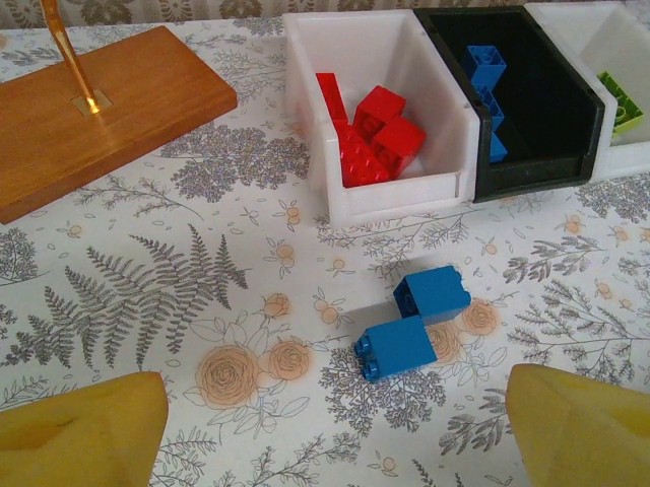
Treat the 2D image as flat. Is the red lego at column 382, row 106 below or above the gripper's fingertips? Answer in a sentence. In the 2D image, the red lego at column 382, row 106 is above the gripper's fingertips.
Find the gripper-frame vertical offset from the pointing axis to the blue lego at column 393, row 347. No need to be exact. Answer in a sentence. For the arm to point straight at the blue lego at column 393, row 347, its up/down shift in the end effector's frame is 10 centimetres down.
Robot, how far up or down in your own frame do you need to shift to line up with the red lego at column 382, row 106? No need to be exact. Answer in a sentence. Viewed through the wrist-mounted camera, the red lego at column 382, row 106 is displaced vertically from the gripper's boresight by 3 centimetres up.
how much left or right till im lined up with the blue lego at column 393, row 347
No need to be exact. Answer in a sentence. The side offset from the fingertips to the blue lego at column 393, row 347 works out to 4 centimetres right.
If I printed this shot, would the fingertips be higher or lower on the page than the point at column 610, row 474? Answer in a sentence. The fingertips are higher in the shot.
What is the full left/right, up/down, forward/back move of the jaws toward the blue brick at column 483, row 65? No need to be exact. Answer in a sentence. Seen from the gripper's frame, the fingertips reach the blue brick at column 483, row 65 by moving 15 centimetres right, 6 centimetres up and 36 centimetres forward.
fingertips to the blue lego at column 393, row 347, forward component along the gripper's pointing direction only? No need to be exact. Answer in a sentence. The approach depth from the fingertips to the blue lego at column 393, row 347 is about 13 centimetres.
